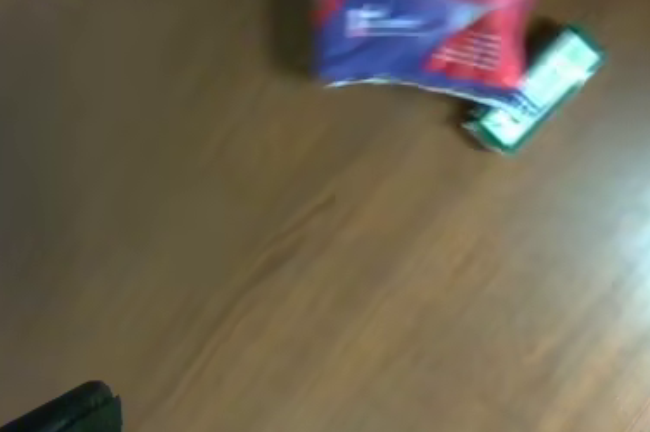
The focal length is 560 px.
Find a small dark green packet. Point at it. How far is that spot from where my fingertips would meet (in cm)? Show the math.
Where the fingertips would meet: at (384, 414), depth ≈ 9.5 cm
Small dark green packet: at (503, 123), depth ≈ 37.2 cm
Forward = object depth - fingertip depth = 37.2 - 9.5 = 27.7 cm
Right of the fingertips ≈ 7.8 cm
Down from the fingertips ≈ -9.1 cm
Total distance = √(forward² + right² + down²) = √(27.7² + 7.8² + (-9.1)²) = 30.2 cm
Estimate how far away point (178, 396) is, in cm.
42.5
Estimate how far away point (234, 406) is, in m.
0.424
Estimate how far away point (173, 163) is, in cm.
41.4
